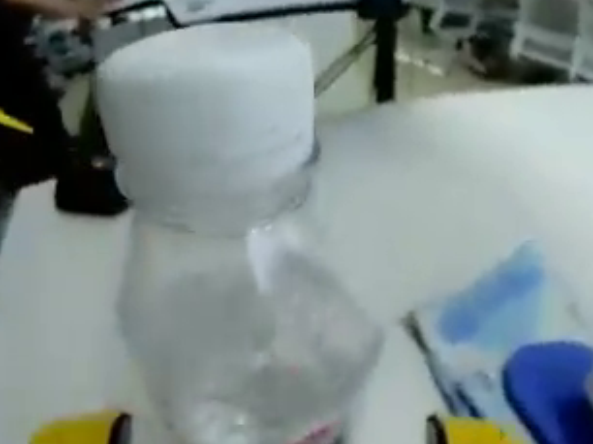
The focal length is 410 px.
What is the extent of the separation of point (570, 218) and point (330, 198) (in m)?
0.219

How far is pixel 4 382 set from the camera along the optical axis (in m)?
0.193

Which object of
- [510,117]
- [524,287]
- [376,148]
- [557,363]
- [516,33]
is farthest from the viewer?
[516,33]

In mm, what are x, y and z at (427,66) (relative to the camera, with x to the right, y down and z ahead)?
(1113, -1311, 3192)

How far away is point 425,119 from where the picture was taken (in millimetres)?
469

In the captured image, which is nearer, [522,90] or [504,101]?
[504,101]

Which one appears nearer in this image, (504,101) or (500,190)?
(500,190)

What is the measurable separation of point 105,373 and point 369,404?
14.6 cm

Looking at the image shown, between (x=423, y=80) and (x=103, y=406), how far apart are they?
3.154 meters

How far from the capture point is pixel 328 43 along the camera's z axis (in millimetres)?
1603

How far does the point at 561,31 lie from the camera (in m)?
1.920

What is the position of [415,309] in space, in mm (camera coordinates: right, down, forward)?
(73, 52, 239)

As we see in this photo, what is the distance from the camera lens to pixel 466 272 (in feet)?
0.861

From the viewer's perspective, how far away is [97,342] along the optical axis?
22.3cm

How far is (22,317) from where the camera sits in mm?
237

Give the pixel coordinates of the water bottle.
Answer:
[233, 289]

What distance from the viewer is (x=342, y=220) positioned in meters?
0.313

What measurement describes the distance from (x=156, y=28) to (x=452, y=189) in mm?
1476
